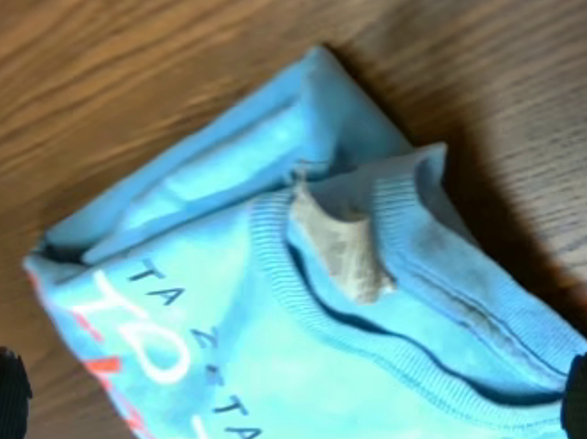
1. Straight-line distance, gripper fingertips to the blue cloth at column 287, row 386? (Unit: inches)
I'd put it at 5.7 in.
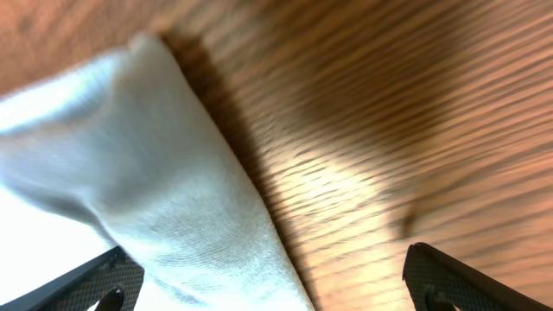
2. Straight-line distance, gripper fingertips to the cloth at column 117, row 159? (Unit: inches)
I'd put it at 2.3 in.
